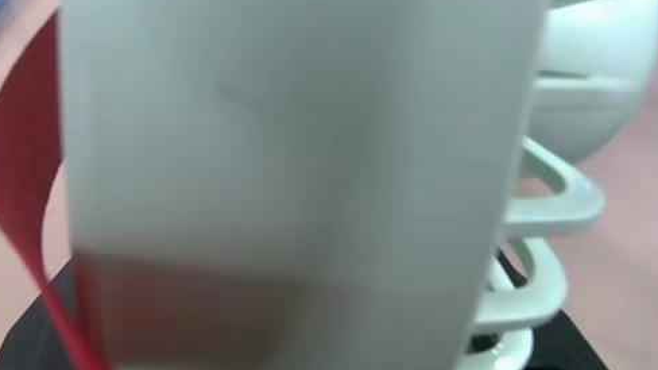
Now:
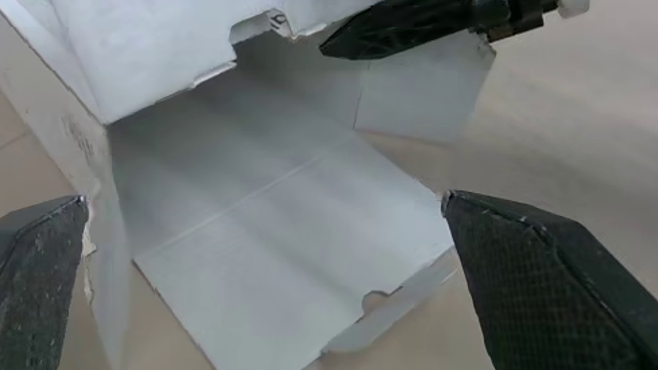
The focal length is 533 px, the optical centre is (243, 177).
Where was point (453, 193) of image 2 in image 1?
on the gripper
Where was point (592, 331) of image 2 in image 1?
on the gripper
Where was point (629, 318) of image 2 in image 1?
on the gripper
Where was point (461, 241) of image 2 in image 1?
on the gripper
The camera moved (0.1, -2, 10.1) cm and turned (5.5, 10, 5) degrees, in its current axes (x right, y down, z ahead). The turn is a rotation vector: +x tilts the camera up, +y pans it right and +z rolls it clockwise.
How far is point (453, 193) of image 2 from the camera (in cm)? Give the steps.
In image 1: it moves with the camera, so can't triangulate
Depth by eye ≈ 9.7 cm
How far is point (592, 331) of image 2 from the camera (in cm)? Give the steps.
In image 1: it moves with the camera, so can't triangulate
Depth by eye ≈ 6.3 cm
